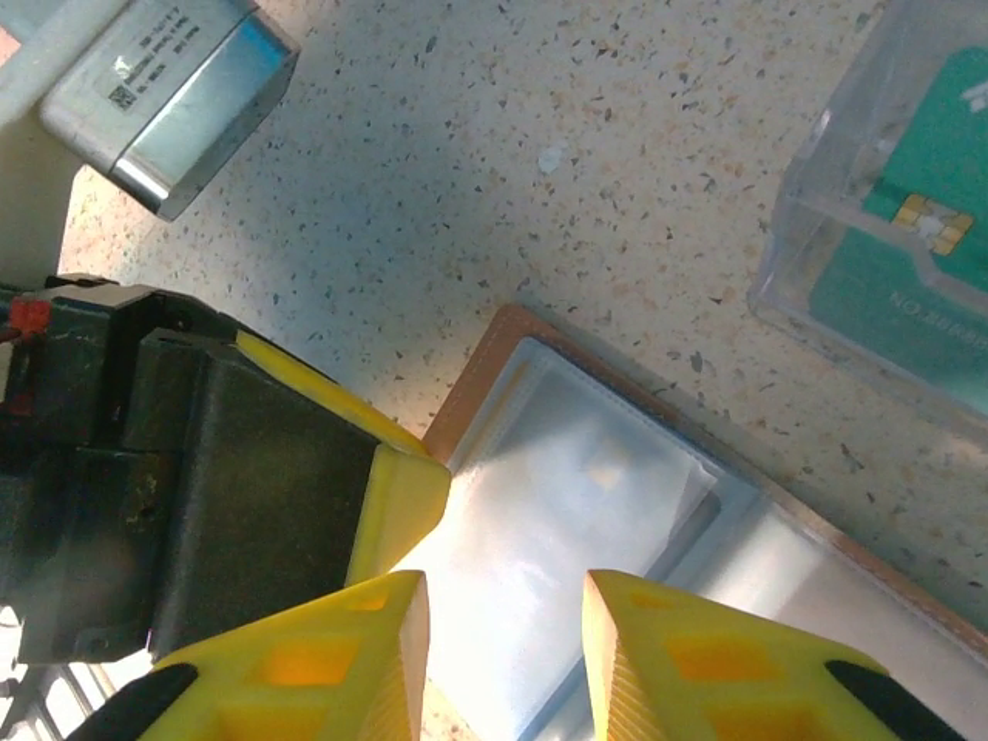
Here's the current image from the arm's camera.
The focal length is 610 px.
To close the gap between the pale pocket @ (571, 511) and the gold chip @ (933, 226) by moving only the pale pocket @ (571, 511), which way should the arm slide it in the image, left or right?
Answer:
right
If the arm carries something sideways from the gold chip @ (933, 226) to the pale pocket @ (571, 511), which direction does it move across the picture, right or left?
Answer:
left
